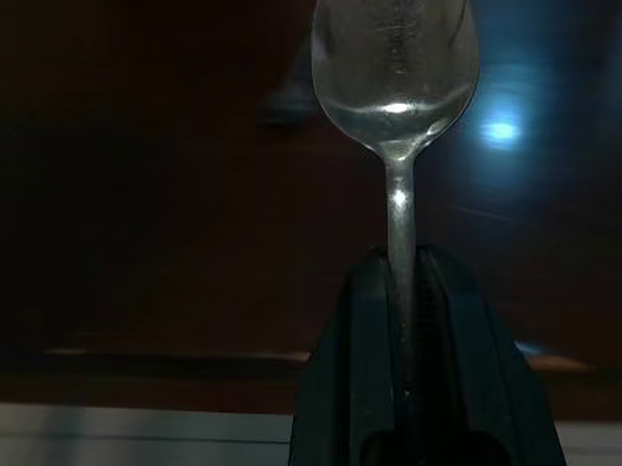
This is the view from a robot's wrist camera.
**Question:** Now determine: the spot at (47, 346) or the spot at (422, 104), which is farther from the camera?
**Answer:** spot at (47, 346)

**Question:** In this picture, how far from the camera is the spot at (401, 318) in m?
**Answer:** 0.098

**Question:** Depth-wise, which is further back, the spot at (44, 125) or the spot at (437, 59)?
**Answer:** spot at (44, 125)

**Question:** What distance separates the spot at (437, 59) from the spot at (422, 104) in m?
**Answer:** 0.012

**Question:** What's the depth of the spot at (553, 441) in this frame in m?
**Answer:** 0.068

**Question:** How far is the spot at (420, 408) away from the spot at (47, 346) in m?
**Answer:** 0.182

**Question:** Give me the range from the camera to the spot at (420, 408). I need it in m.
**Answer:** 0.084

